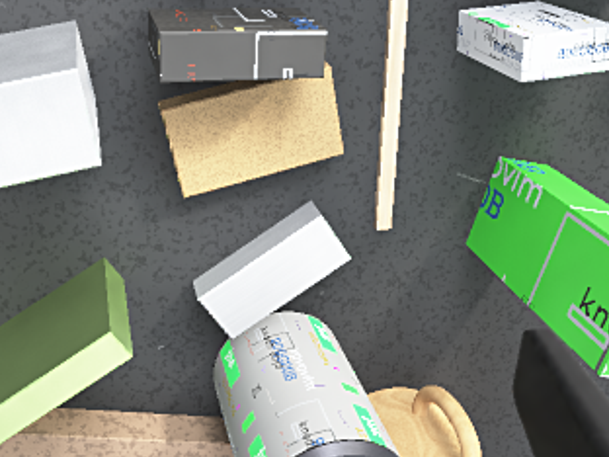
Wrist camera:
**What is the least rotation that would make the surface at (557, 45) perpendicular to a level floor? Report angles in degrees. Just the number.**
89

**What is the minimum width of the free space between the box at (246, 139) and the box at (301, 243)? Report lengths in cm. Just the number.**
3

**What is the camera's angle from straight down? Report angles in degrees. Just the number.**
32

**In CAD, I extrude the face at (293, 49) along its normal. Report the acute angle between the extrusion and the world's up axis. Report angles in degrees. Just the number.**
0

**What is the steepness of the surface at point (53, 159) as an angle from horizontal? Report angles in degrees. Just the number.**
0

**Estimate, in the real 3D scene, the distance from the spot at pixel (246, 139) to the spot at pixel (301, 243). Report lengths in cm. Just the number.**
6

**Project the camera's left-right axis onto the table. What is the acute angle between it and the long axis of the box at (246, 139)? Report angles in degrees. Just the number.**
9

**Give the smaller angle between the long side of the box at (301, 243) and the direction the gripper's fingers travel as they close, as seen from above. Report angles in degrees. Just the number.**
32

